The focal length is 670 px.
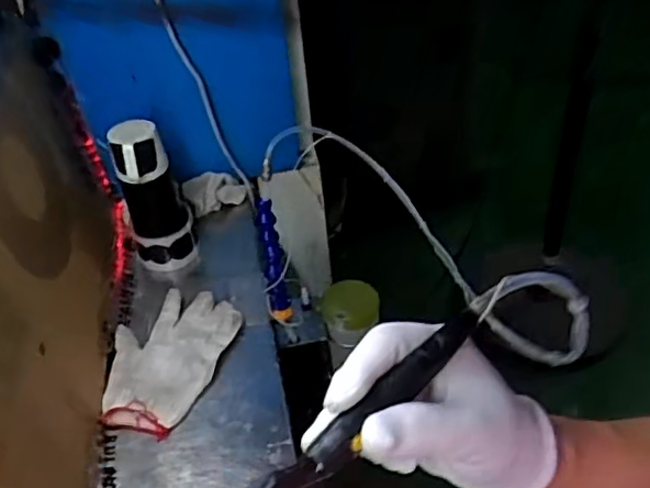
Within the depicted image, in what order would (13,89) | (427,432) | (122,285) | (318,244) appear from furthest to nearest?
(318,244), (122,285), (13,89), (427,432)

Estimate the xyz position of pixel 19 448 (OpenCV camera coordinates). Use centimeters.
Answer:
(-24.6, 16.5, 53.9)

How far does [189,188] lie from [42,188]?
29.1 centimetres

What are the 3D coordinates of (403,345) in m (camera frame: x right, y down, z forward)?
(0.036, 0.047, 0.310)

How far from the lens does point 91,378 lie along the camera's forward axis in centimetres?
75.4

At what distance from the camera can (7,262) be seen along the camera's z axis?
600 mm

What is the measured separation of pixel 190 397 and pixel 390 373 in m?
0.492

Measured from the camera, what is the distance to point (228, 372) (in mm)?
765

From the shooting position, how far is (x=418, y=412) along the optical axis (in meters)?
0.292

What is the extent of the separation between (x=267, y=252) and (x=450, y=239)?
1.101 m

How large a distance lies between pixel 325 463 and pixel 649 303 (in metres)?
1.653

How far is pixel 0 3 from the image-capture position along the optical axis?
75.9 centimetres

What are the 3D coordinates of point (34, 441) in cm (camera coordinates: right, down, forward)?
(-24.9, 16.9, 57.5)

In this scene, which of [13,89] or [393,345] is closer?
[393,345]

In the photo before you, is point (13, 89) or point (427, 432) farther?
point (13, 89)

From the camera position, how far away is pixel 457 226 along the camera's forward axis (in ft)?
5.944

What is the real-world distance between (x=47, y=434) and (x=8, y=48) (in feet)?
1.379

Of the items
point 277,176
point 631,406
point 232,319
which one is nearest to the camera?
point 232,319

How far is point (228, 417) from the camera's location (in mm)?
729

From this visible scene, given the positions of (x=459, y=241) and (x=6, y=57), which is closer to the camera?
(x=6, y=57)

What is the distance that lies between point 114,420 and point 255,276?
0.262 metres

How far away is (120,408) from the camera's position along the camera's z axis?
0.720 metres

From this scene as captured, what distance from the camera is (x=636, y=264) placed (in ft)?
5.529
